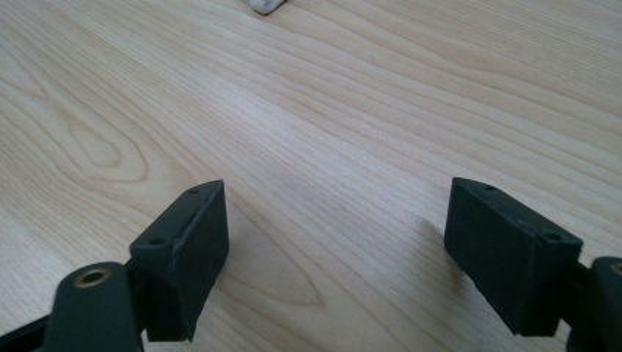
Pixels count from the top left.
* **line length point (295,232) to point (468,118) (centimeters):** 8.6
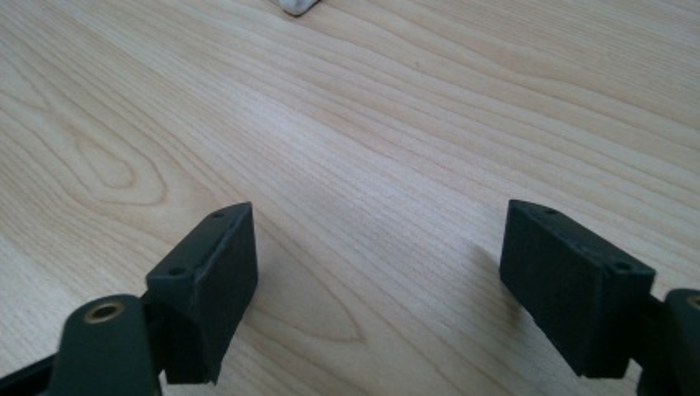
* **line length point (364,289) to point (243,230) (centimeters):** 4.1
